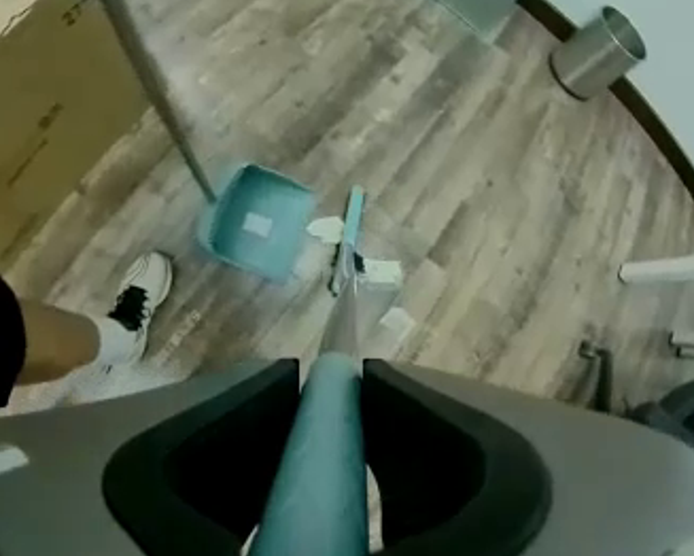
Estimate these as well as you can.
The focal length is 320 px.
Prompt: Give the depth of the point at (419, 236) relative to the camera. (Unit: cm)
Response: About 83 cm.

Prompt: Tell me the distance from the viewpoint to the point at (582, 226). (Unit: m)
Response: About 0.95 m.

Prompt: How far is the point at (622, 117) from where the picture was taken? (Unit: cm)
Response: About 102 cm.

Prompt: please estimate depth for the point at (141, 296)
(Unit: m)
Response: About 0.64 m.

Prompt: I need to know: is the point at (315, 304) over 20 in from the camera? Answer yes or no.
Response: Yes.

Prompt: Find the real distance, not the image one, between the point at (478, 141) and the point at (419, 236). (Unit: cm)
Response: About 37 cm.

